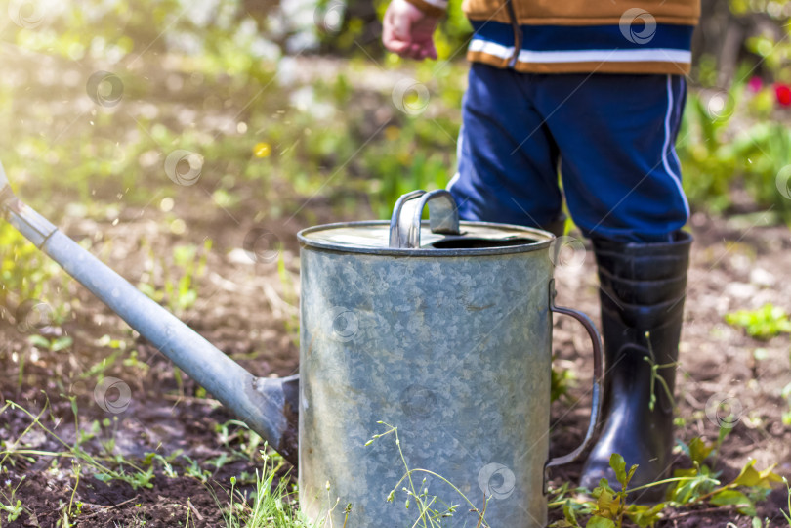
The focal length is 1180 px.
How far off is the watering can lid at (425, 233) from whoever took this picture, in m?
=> 1.000
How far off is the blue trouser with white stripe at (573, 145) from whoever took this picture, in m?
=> 1.092
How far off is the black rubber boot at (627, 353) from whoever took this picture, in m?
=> 1.100
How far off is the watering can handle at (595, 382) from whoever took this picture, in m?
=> 0.990
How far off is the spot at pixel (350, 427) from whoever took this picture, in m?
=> 0.937
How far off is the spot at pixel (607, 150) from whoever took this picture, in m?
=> 1.080
